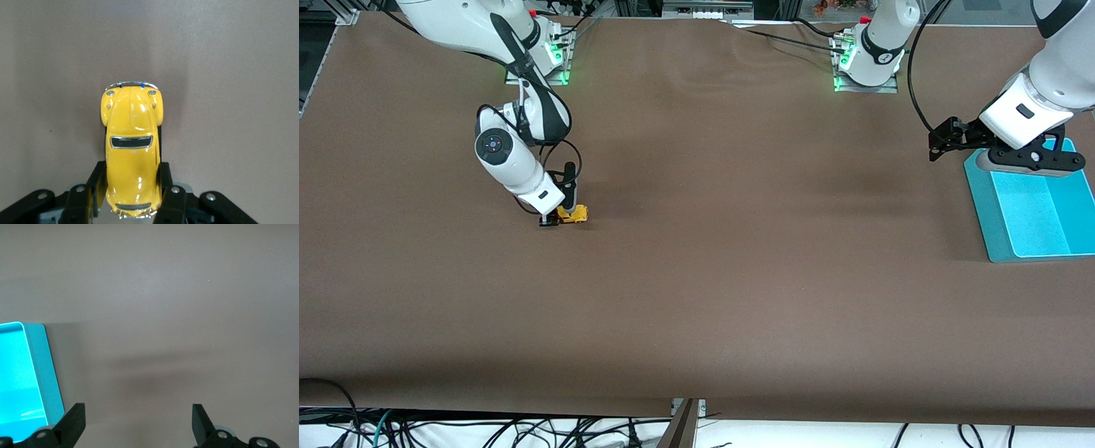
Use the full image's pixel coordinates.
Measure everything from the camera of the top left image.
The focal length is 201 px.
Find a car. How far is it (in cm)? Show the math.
Position in the image: (132, 147)
Endpoints: (105, 149), (160, 149)
Apparent size = 160 - 105 = 55 px
True size ≈ 3.8 cm
Distance from the camera = focal length × true size / apparent size = 201 × 3.8 / 55 = 13.9 cm
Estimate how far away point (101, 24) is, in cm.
15.6
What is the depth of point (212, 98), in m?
0.165
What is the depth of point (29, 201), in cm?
10.4
